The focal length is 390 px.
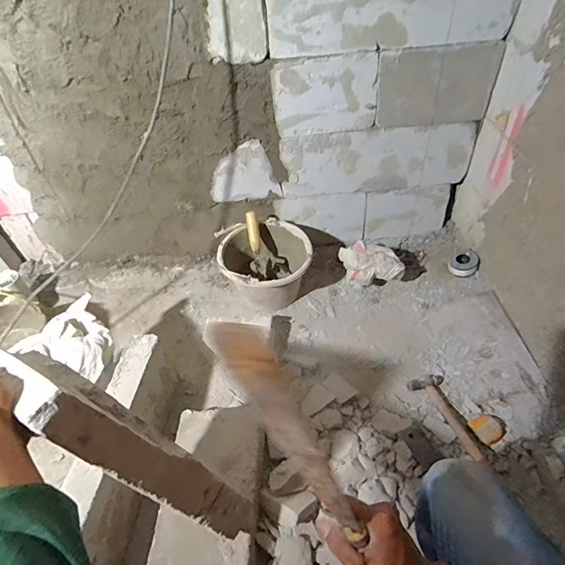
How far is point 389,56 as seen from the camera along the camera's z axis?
1.01m

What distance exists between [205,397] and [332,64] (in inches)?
36.57

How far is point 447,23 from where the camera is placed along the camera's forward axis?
37.84 inches

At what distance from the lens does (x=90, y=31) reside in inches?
37.06

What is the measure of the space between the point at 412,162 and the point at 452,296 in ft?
1.43

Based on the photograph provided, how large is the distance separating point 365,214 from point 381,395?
24.29 inches

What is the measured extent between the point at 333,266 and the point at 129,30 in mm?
879

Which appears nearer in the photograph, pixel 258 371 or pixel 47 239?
pixel 258 371

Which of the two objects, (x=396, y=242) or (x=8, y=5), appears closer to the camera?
(x=8, y=5)

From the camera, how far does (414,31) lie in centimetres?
96.6

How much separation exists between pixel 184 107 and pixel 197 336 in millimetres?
650

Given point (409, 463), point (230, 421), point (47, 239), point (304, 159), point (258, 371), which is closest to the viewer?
point (409, 463)

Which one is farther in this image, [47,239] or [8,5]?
[47,239]

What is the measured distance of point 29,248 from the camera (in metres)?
1.38

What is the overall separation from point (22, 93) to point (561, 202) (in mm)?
1339

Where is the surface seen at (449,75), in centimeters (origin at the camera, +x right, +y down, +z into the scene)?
(45.0, -55.8, 104.7)

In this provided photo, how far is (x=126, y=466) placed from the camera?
0.50 m

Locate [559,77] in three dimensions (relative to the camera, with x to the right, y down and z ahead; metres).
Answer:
(0.561, -0.415, 0.787)

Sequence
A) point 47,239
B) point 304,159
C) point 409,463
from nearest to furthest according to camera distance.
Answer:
point 409,463
point 304,159
point 47,239

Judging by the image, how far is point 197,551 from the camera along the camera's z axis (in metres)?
0.76

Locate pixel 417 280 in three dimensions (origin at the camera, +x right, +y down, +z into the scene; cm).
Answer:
(45.6, -0.5, 131.9)

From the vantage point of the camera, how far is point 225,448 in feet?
2.91

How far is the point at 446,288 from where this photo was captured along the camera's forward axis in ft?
4.10
